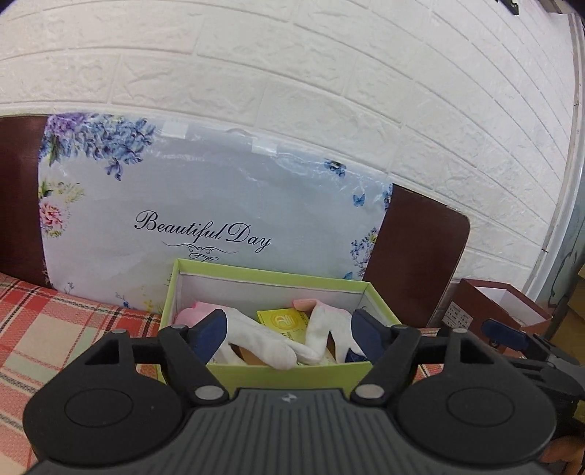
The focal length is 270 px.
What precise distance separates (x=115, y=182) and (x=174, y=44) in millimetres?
184

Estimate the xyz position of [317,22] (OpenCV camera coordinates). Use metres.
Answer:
(0.037, -0.289, 0.260)

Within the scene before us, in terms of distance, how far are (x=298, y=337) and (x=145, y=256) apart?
0.22 m

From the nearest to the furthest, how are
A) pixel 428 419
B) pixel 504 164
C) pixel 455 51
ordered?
pixel 428 419
pixel 455 51
pixel 504 164

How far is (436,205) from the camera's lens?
0.39m

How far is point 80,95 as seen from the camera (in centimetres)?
22.9

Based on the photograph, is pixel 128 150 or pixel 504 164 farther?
pixel 504 164

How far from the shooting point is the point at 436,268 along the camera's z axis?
0.44 m

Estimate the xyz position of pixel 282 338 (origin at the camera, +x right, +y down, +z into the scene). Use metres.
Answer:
(-0.006, 0.082, 0.234)

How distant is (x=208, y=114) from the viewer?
28.7 cm

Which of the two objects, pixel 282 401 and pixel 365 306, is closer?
pixel 282 401

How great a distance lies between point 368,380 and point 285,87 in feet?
1.07

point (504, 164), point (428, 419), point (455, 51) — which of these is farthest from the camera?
point (504, 164)

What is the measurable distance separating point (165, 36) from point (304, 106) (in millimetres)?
203

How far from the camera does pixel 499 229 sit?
19.04 inches

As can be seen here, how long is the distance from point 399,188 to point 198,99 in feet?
0.96

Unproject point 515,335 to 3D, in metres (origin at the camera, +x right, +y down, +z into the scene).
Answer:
(0.215, 0.084, 0.180)

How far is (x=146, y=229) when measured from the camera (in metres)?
0.30

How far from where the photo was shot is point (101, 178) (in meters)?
0.26

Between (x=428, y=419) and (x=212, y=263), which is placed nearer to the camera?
(x=428, y=419)

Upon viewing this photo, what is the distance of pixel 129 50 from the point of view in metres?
0.22

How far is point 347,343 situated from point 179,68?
38.3 centimetres

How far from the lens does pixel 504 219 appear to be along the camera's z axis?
0.47 m
